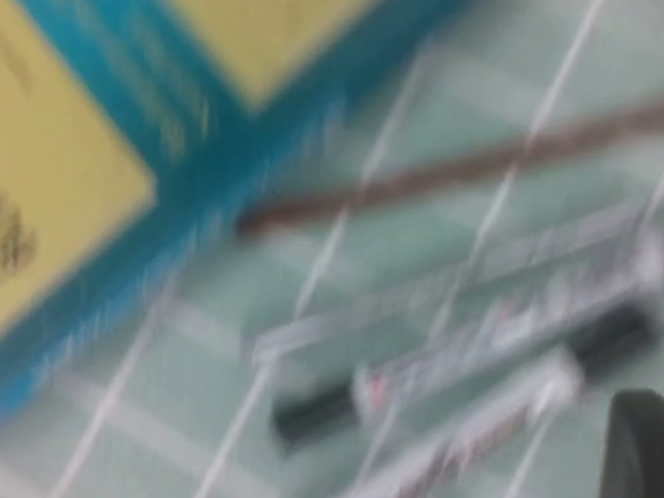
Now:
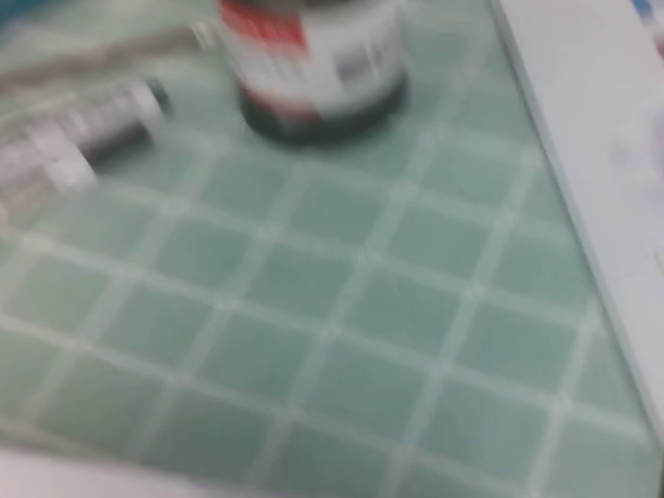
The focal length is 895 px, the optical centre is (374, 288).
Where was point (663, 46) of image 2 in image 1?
out of view
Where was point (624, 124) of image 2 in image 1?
out of view
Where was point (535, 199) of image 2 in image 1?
out of view
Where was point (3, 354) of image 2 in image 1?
out of view
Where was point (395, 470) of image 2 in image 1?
out of view
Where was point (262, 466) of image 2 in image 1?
out of view
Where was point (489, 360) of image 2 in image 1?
out of view
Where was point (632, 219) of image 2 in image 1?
out of view
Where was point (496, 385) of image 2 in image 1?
out of view
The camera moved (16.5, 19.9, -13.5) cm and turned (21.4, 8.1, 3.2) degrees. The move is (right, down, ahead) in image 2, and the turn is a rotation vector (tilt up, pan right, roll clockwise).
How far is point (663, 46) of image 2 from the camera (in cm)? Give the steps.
Match in image 1: out of view, so can't triangulate
Estimated depth ≈ 41.8 cm
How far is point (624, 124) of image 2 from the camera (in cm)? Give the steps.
Match in image 1: out of view, so can't triangulate
Estimated depth ≈ 39.4 cm
